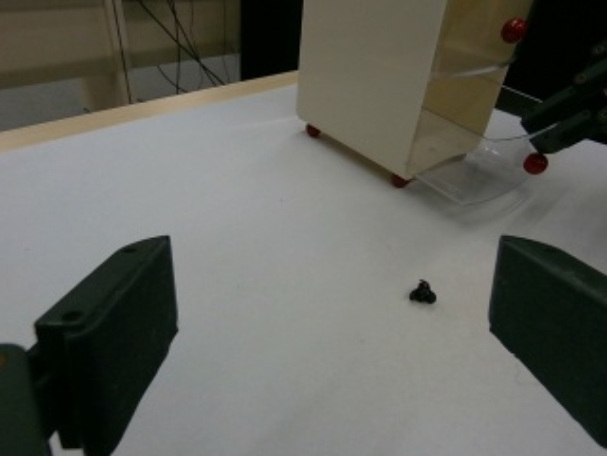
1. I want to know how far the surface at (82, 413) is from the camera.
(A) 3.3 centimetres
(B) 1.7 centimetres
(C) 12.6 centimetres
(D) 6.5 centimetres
(D) 6.5 centimetres
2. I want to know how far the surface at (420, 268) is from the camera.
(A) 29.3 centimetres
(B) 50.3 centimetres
(A) 29.3 centimetres
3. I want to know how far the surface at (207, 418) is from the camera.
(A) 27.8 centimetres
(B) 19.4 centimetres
(B) 19.4 centimetres
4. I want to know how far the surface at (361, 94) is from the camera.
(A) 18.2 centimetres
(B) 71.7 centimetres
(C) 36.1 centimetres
(C) 36.1 centimetres
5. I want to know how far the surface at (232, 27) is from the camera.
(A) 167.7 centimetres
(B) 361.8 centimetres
(A) 167.7 centimetres
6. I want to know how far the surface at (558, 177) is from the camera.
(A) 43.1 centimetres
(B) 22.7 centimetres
(A) 43.1 centimetres
